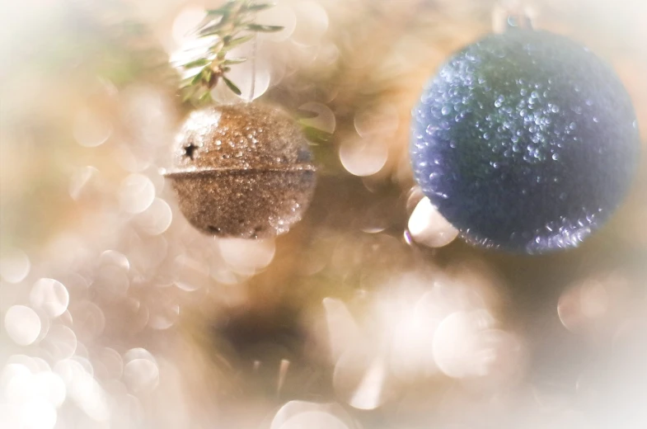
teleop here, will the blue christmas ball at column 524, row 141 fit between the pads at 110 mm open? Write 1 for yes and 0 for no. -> 1
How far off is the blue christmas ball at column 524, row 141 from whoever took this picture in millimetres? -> Approx. 119 mm.
